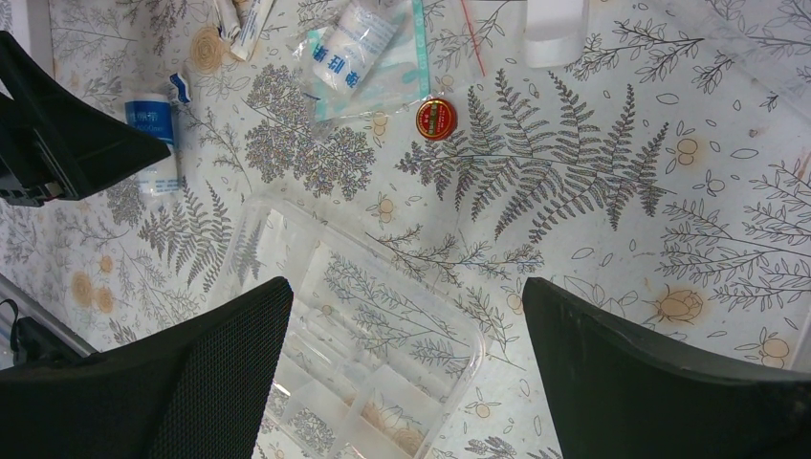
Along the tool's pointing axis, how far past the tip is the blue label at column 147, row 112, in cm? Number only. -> 21.0
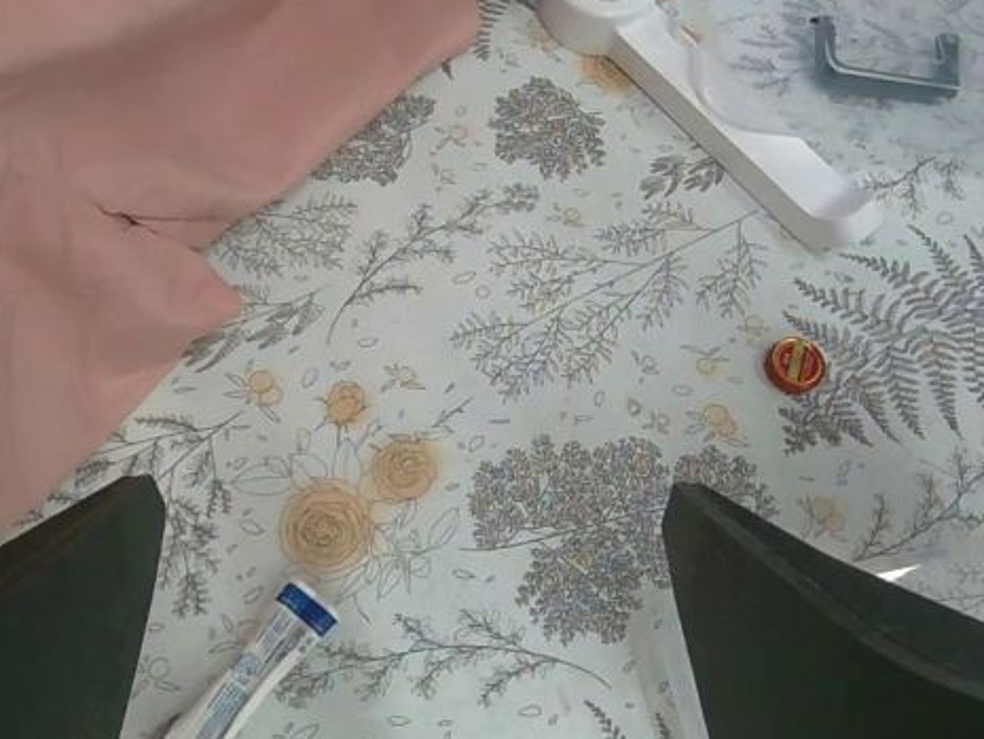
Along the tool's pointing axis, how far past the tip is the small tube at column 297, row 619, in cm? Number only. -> 7.7
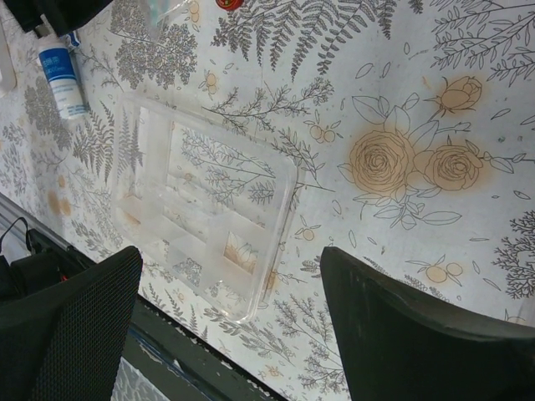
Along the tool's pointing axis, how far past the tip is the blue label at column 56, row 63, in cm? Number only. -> 30.2
